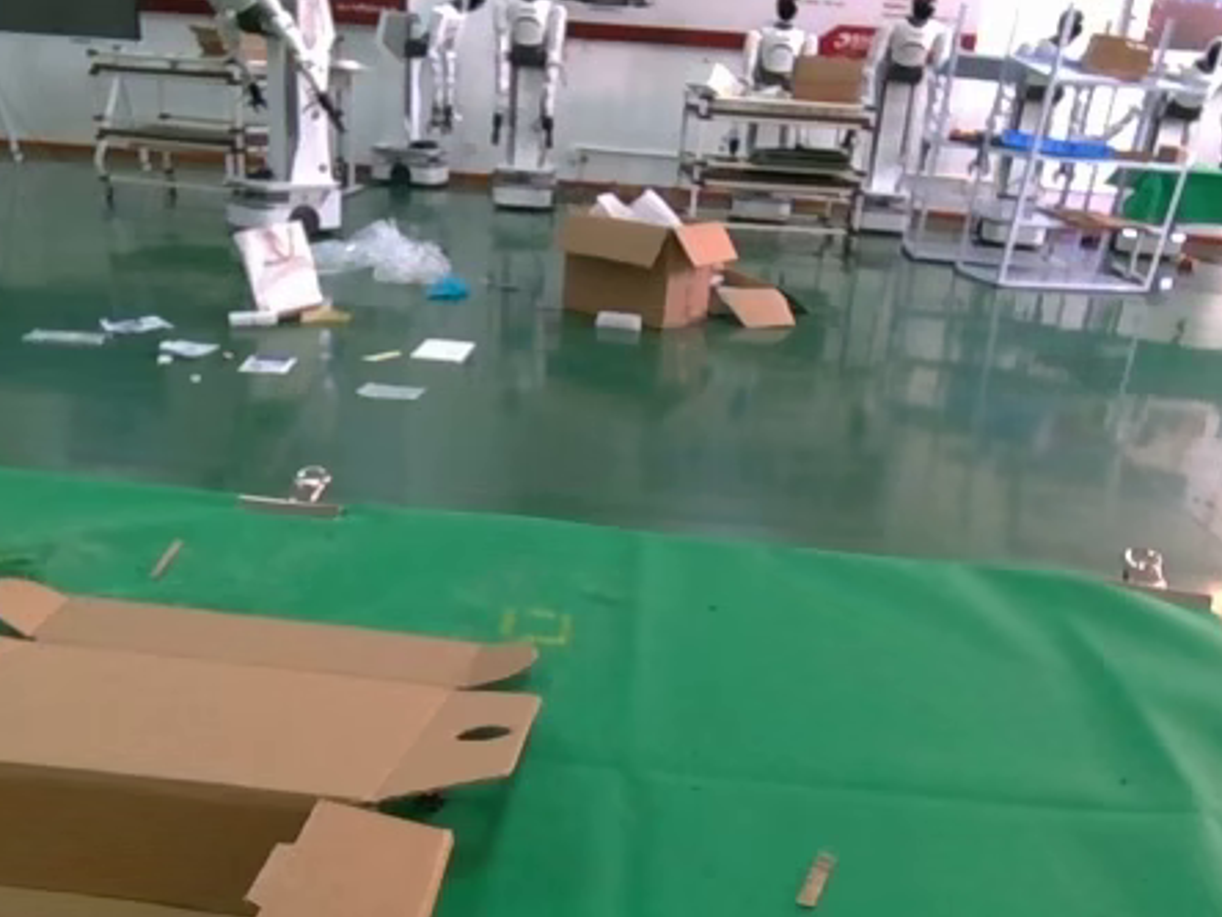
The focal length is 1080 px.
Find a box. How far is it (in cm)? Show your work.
Pixel: (626, 265)
Edges: (565, 266), (710, 278)
Span in pixels = sqrt((710 - 565)^2 + (278 - 266)^2) = 145 px
Physical span ≈ 56.9 cm
Distance = focal length * physical span / span in pixels = 1080 * 56.9 / 145 = 423.8 cm
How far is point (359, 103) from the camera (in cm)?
588.8
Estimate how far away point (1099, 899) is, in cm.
45.7
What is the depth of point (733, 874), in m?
0.455
